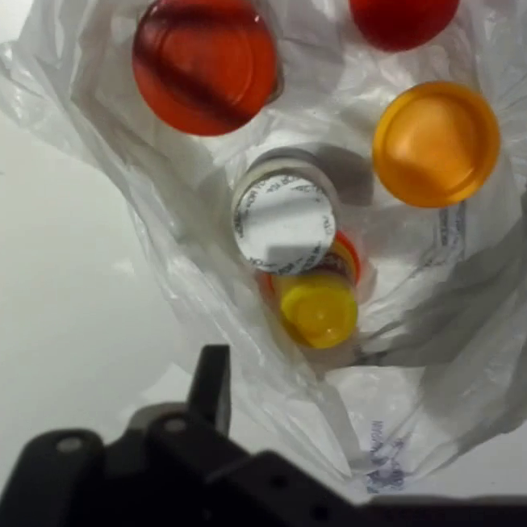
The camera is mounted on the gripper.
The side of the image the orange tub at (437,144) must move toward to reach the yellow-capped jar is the left.
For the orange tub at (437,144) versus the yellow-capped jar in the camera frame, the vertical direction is up.
